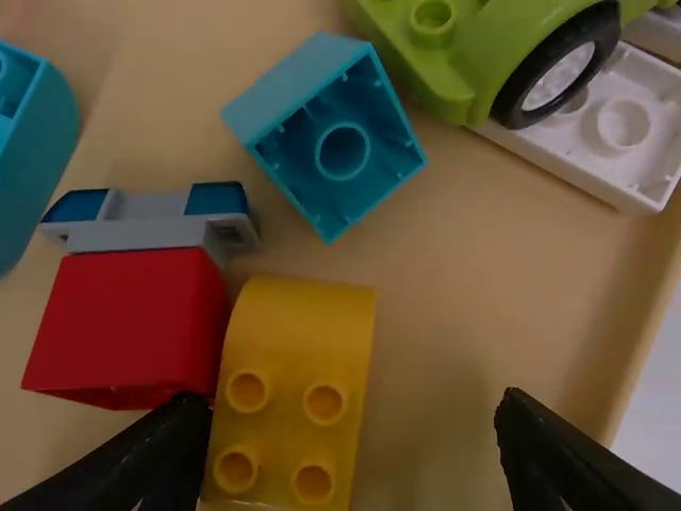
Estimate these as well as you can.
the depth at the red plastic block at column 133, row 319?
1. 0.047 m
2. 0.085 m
2. 0.085 m
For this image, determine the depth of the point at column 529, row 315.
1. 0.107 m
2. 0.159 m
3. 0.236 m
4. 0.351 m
1. 0.107 m
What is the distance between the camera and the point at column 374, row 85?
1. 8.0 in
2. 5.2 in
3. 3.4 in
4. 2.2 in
3. 3.4 in
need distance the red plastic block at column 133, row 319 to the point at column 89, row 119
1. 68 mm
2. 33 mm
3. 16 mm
1. 68 mm
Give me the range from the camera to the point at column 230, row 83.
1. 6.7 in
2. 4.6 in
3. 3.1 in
2. 4.6 in
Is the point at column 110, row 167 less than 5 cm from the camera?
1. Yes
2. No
2. No
